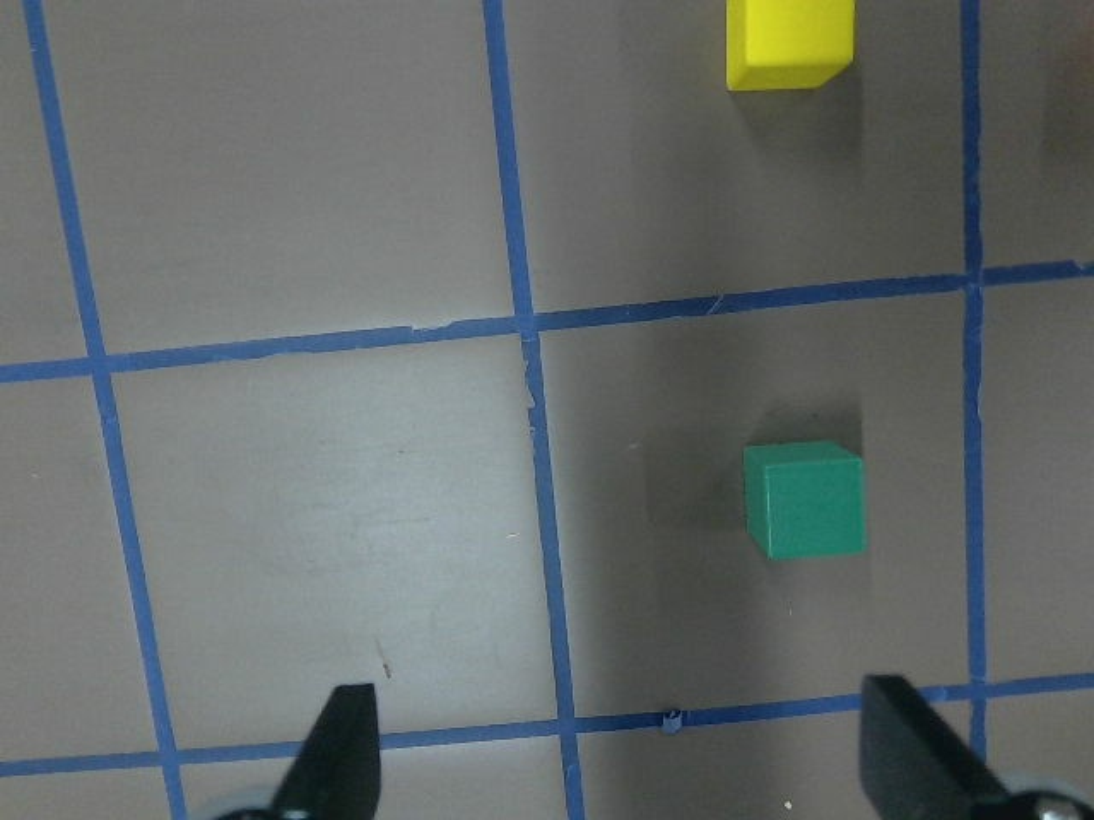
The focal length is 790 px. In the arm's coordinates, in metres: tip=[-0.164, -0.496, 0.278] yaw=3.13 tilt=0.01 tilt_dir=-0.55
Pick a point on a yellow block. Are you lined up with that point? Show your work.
Yellow block: pixel (783, 43)
Spot straight below the gripper: (582, 460)
Offset right in the picture ~ 0.094 m
Offset up in the picture ~ 0.202 m
Picture right, in the arm's axes = (cos(yaw), sin(yaw)) = (cos(3.13), sin(3.13)) = (-1.000, 0.012)
Picture up, in the arm's axes = (-sin(yaw), cos(yaw)) = (-0.012, -1.000)
Move = offset right * picture right + offset up * picture up = 0.094 * (-1.000, 0.012) + 0.202 * (-0.012, -1.000) = (-0.096, -0.201) m
Target = tip + move = (-0.164, -0.496) + (-0.096, -0.201) = (-0.260, -0.697) m
Length of the move = sqrt((-0.096)**2 + (-0.201)**2) = 0.223 m
Lined up (within 0.02 m)? 0.223 >= 0.02, so no
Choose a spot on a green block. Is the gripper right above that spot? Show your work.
Green block: pixel (804, 487)
Spot straight below the gripper: (582, 460)
Offset right in the picture ~ 0.109 m
Offset up in the picture ~ -0.007 m
Picture right, in the arm's axes = (cos(yaw), sin(yaw)) = (cos(3.13), sin(3.13)) = (-1.000, 0.012)
Picture up, in the arm's axes = (-sin(yaw), cos(yaw)) = (-0.012, -1.000)
Move = offset right * picture right + offset up * picture up = 0.109 * (-1.000, 0.012) + (-0.007) * (-0.012, -1.000) = (-0.109, 0.008) m
Target = tip + move = (-0.164, -0.496) + (-0.109, 0.008) = (-0.273, -0.488) m
Length of the move = sqrt((-0.109)**2 + 0.008**2) = 0.109 m
Lined up (within 0.02 m)? 0.109 >= 0.02, so no
